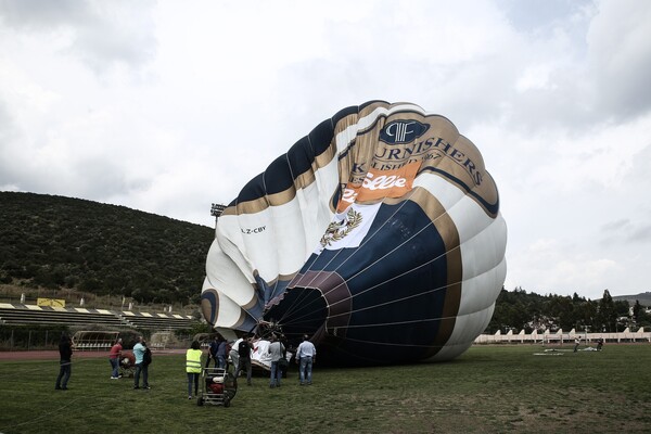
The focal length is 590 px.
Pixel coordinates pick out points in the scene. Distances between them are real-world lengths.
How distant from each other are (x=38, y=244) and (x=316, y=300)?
2087 inches

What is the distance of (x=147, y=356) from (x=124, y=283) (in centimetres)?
4398

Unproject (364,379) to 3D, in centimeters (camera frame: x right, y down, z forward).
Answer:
(79, 331, 1209)

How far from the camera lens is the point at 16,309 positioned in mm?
34125

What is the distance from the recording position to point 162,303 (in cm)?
5084

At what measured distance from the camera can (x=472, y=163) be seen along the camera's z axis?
1555 cm

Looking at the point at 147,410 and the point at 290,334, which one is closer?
the point at 147,410

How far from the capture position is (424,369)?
14062 millimetres

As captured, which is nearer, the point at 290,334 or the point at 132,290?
the point at 290,334

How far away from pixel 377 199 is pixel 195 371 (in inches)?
267

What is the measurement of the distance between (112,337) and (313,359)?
21.2m

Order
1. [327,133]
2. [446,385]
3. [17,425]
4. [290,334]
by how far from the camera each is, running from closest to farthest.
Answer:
[17,425]
[446,385]
[290,334]
[327,133]

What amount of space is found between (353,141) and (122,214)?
67.3 metres

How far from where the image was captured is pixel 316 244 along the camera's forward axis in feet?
52.1

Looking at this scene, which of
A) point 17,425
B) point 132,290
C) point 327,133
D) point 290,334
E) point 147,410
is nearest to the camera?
point 17,425

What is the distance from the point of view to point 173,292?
5334cm

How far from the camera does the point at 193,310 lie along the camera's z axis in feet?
158

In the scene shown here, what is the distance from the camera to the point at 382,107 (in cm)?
1709

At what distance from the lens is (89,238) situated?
209 feet

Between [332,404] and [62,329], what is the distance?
2433cm

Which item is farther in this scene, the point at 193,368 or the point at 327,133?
the point at 327,133

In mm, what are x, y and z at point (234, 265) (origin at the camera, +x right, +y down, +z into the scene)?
(-2674, 1425, 17469)

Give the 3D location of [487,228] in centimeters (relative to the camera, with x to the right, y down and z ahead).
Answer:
(425, 30, 1552)
